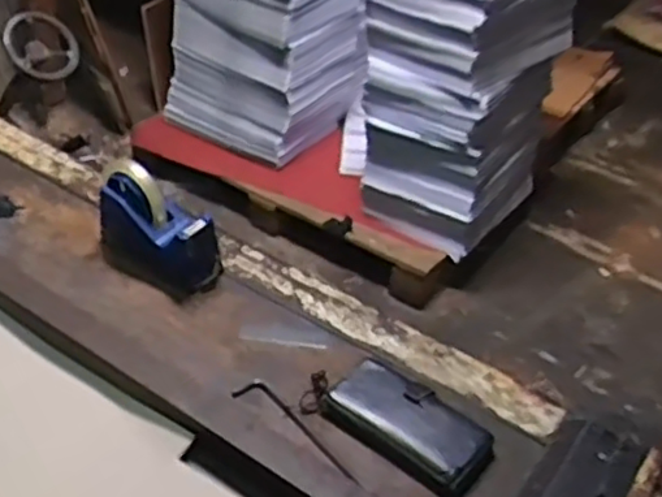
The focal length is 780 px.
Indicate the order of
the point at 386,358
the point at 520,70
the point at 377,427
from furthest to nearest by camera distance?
the point at 520,70 → the point at 386,358 → the point at 377,427

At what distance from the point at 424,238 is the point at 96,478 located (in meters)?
1.56

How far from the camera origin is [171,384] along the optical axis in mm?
763

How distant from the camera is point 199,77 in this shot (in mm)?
2420

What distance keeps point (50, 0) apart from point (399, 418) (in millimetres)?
2180

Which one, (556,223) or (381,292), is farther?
(556,223)

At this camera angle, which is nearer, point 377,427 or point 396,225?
point 377,427

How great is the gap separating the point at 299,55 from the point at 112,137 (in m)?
0.91

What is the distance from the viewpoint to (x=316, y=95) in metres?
2.43

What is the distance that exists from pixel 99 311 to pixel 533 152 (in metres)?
2.00

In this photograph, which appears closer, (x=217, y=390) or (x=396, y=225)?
(x=217, y=390)

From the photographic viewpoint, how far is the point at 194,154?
8.455ft

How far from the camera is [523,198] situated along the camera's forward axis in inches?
98.92

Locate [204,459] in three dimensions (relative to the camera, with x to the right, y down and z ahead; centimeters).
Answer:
(-11.6, 19.4, 71.2)

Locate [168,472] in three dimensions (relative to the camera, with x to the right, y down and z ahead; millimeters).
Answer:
(-150, 207, 715)

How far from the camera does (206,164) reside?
8.477 ft

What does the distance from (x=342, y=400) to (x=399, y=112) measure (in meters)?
1.36

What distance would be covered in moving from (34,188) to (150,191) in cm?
25.7

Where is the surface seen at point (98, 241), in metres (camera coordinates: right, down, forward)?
(-0.295, -0.009, 0.977)

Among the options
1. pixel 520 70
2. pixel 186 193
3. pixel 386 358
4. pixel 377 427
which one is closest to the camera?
pixel 377 427

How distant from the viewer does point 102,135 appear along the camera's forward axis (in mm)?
2820

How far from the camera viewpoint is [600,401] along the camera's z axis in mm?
1984

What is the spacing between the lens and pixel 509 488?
73.7 centimetres
